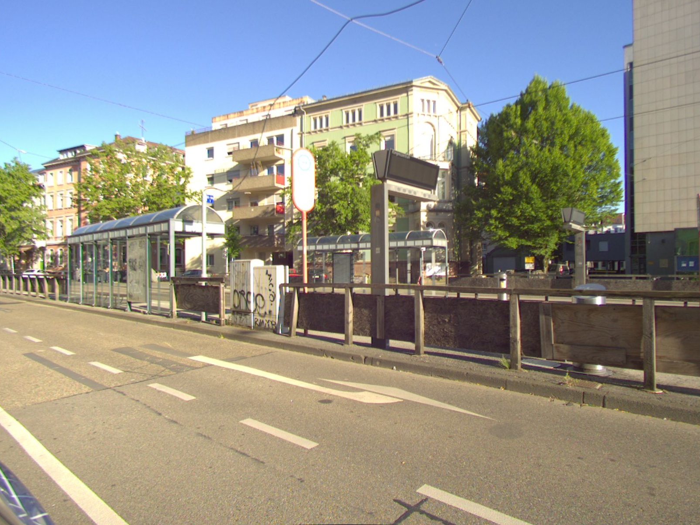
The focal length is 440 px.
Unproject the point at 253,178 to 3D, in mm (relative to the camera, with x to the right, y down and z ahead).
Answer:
(-9089, -7718, 41337)

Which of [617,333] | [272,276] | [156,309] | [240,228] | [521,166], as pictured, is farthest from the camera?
[240,228]

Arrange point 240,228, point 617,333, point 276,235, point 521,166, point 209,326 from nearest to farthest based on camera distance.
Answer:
point 617,333 < point 209,326 < point 521,166 < point 276,235 < point 240,228

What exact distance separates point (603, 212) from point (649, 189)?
5006 millimetres

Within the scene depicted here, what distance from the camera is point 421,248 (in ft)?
66.5

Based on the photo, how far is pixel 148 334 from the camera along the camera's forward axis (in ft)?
31.4

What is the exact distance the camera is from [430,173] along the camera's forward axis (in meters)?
8.16

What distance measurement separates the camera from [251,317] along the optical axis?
30.2ft

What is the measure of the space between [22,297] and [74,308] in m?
8.61

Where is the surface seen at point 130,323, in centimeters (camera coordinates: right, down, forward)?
(-585, 158, 1166)

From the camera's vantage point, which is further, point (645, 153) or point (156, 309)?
point (645, 153)

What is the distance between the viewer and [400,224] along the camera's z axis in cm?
3600

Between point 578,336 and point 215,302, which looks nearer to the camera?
point 578,336

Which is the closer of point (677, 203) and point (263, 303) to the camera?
point (263, 303)

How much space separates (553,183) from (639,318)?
25975 mm

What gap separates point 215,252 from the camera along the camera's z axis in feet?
149

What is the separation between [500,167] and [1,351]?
28.7m

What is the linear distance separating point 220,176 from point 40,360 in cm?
4059

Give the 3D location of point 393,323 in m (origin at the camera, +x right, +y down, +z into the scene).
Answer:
(0.68, 0.94, 6.87)

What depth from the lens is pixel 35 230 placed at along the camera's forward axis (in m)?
53.8

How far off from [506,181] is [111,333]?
2588 cm

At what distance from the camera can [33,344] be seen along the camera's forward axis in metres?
8.52

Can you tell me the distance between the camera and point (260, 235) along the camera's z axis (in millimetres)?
42775
